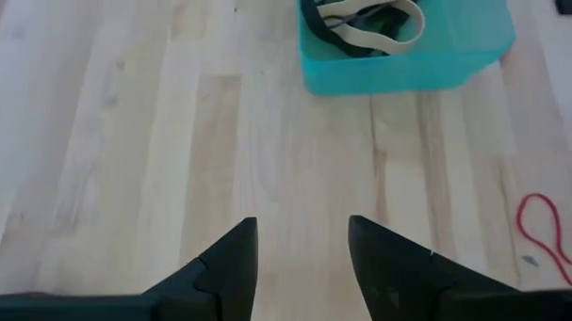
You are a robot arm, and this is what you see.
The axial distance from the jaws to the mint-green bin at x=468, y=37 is 9.9 inches.
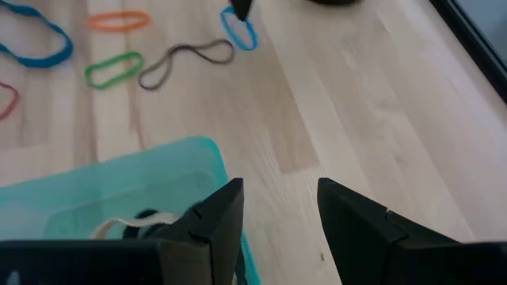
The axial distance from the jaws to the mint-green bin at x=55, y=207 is 4.4 inches.
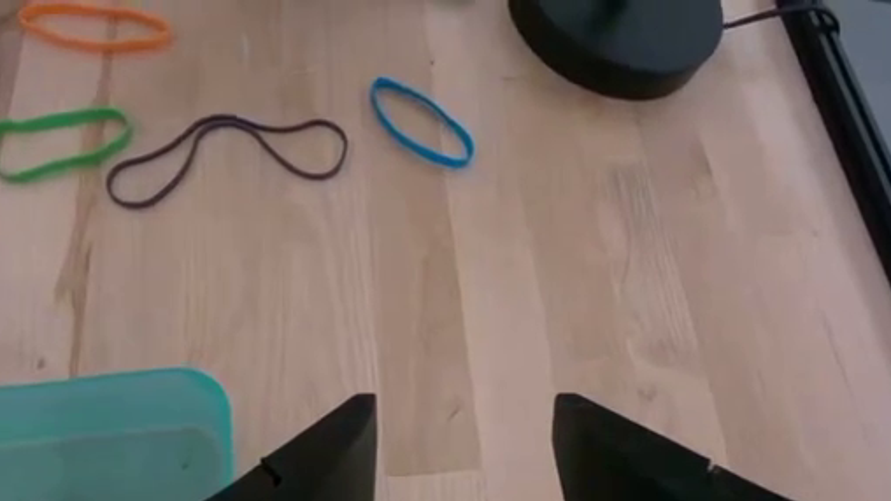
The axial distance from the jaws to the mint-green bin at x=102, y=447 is 4.5 inches.
